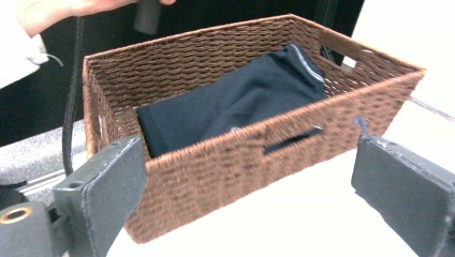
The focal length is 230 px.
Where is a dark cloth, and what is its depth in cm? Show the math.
Position in the image: (236, 102)
Endpoints: (143, 131), (317, 67)
Size in the image = √((317 - 143)² + (131 - 67)²) = 185 px
True size ≈ 31.7 cm
Distance from the camera = focal length × true size / size in the image = 230 × 31.7 / 185 = 39.4 cm
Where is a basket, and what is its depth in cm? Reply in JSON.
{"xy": [225, 161], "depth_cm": 22.0}
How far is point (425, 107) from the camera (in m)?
0.43
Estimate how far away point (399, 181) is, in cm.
7.0
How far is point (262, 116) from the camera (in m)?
0.38
